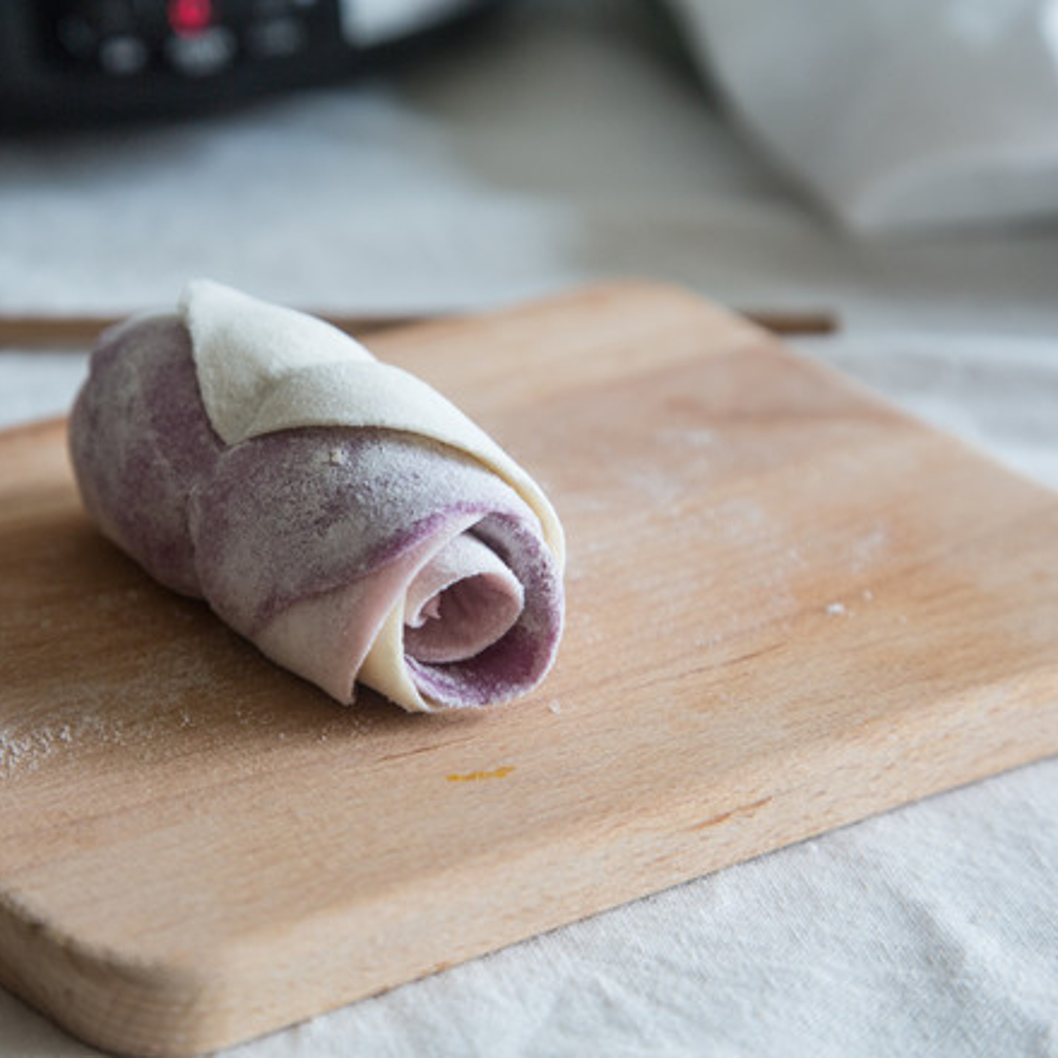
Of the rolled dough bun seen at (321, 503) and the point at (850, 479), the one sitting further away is the point at (850, 479).
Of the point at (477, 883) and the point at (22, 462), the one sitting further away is the point at (22, 462).
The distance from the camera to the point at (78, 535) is 16.6 inches.
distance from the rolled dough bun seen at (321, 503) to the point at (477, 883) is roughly 2.4 inches
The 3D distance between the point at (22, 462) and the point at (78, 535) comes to 1.1 inches.
